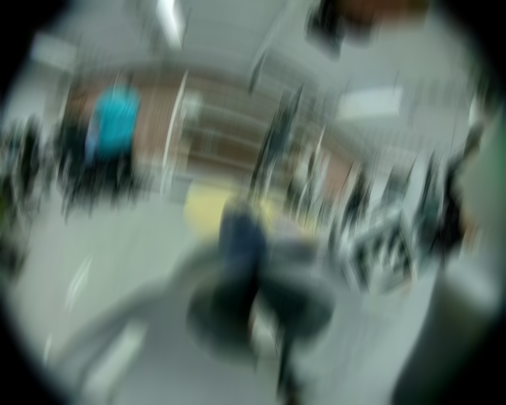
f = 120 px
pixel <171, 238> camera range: 1.07 metres.
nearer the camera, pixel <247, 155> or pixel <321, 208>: Pixel <247, 155>.
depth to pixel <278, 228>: 0.39 metres.
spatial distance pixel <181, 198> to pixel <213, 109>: 1.94 metres.
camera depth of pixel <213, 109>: 2.05 metres.
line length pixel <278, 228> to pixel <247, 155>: 1.99 metres.
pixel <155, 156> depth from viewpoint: 2.09 metres.
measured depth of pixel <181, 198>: 1.93 metres.
